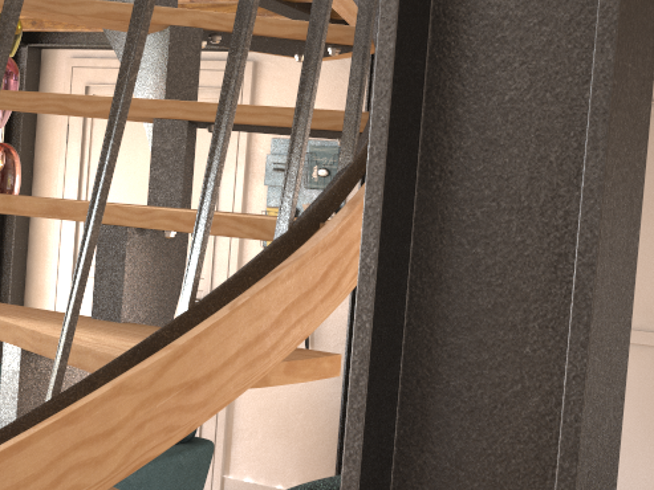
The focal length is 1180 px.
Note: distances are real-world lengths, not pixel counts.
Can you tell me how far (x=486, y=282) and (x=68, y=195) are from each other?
606cm

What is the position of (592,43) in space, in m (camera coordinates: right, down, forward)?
(0.16, -0.12, 0.70)

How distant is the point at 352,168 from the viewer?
216cm

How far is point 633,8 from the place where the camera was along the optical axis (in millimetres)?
678

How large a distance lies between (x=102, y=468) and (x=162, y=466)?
9.17 ft

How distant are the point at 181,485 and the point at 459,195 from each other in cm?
401

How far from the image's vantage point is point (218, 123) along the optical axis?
1868mm

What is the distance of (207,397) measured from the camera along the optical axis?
177cm

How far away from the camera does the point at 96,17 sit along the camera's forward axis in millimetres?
2649

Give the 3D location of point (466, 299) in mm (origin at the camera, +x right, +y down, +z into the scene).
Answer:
(86, 34, 735)

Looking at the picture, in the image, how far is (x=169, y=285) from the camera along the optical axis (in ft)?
8.02

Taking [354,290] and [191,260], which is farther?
[354,290]

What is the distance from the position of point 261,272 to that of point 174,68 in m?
0.92

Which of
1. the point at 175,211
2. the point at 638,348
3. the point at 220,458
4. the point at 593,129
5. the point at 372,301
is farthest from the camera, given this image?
the point at 220,458

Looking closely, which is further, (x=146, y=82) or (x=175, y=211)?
(x=146, y=82)

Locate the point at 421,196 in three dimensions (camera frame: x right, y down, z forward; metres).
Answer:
(0.06, -0.03, 0.75)

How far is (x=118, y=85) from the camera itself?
1.74 meters

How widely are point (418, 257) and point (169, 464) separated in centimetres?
384

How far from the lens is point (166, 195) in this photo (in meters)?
2.48

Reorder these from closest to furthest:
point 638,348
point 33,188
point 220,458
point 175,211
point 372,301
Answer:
1. point 372,301
2. point 175,211
3. point 638,348
4. point 220,458
5. point 33,188

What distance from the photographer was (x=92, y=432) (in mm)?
1654

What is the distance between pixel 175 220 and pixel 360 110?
0.40 m
